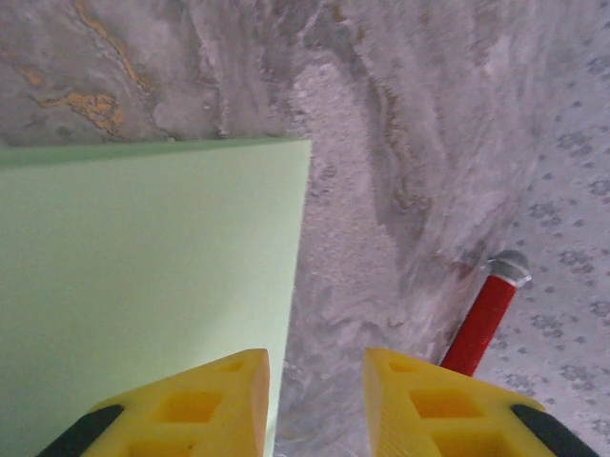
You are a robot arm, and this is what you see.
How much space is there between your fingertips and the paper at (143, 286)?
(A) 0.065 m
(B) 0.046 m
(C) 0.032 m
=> (B)
